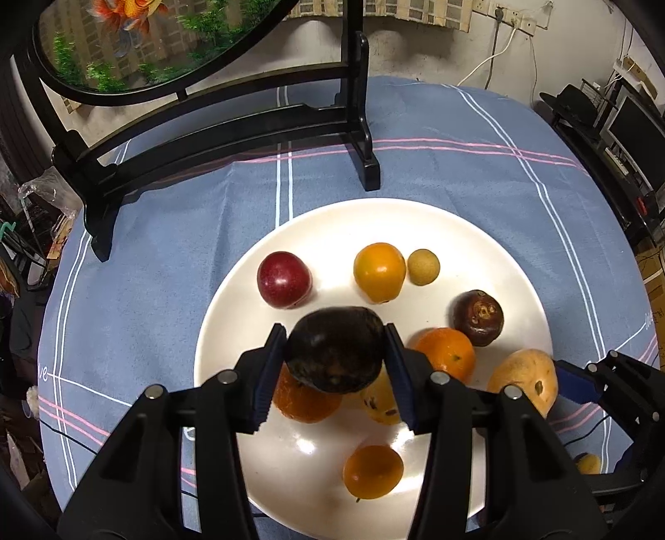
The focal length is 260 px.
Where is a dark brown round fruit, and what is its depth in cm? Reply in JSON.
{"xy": [336, 355], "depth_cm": 9.7}
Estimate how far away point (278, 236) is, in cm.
18.5
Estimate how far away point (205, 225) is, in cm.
22.6
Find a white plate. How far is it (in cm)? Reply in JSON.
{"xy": [233, 316], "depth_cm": 16.7}
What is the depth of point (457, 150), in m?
0.260
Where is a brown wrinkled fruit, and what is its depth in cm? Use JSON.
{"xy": [478, 318], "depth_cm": 15.3}
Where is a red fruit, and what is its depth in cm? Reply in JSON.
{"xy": [284, 279], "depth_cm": 16.0}
